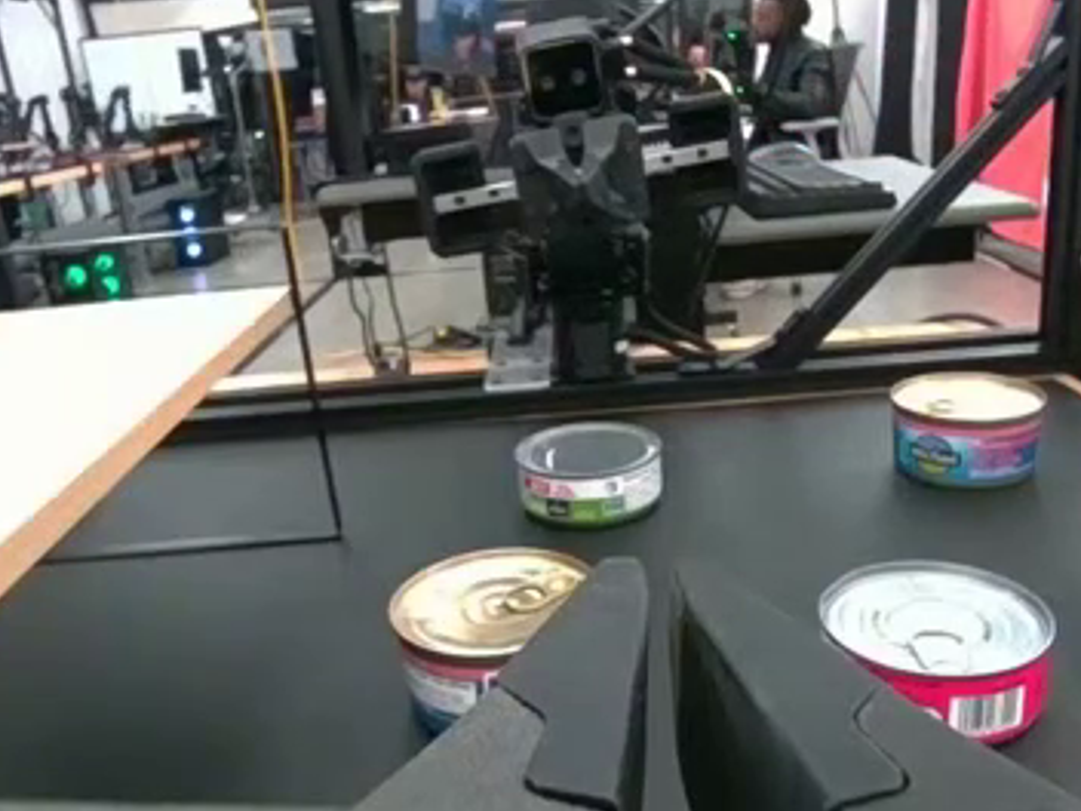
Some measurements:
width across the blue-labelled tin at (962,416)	80 mm.
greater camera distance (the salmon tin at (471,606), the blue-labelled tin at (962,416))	The blue-labelled tin.
